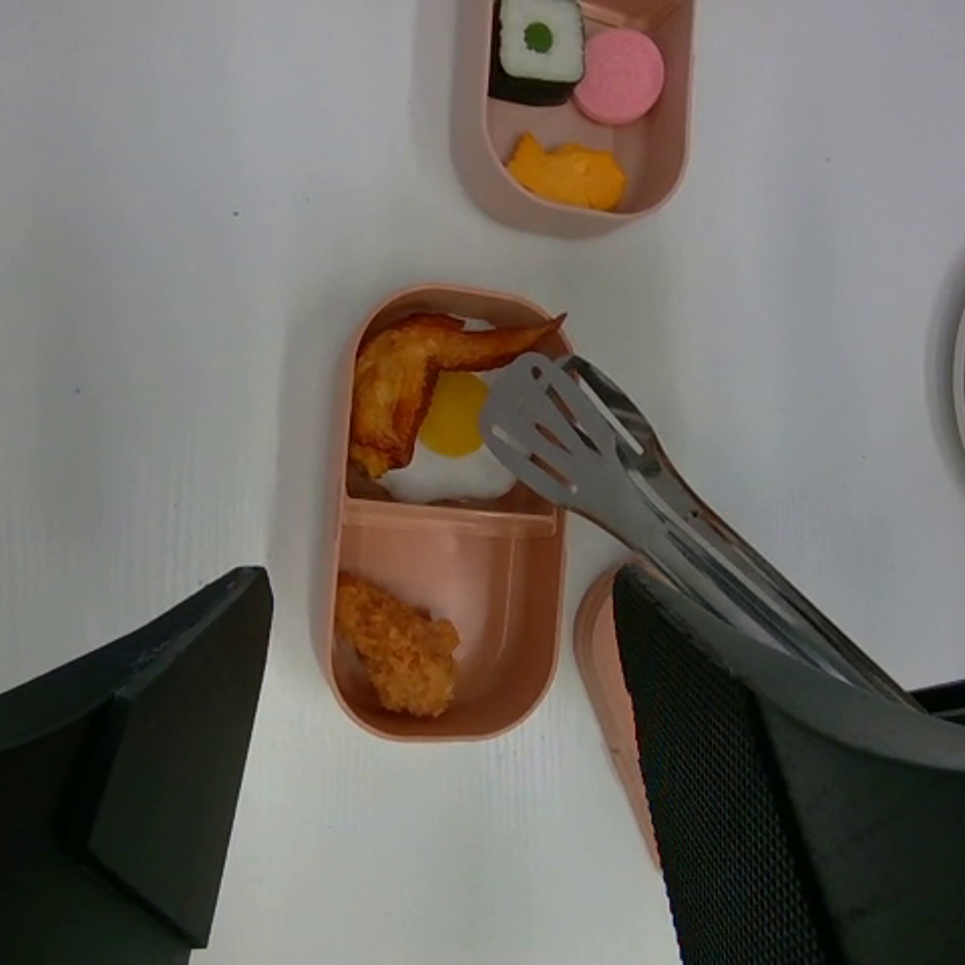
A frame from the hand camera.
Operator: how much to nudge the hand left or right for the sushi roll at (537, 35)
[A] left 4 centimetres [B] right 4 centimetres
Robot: B
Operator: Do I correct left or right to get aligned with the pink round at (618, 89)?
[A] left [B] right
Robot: B
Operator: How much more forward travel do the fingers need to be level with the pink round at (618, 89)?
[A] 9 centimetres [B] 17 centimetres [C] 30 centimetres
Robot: C
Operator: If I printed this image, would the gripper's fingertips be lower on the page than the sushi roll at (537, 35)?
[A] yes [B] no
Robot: A
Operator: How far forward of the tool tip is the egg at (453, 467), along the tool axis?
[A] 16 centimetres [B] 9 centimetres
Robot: A
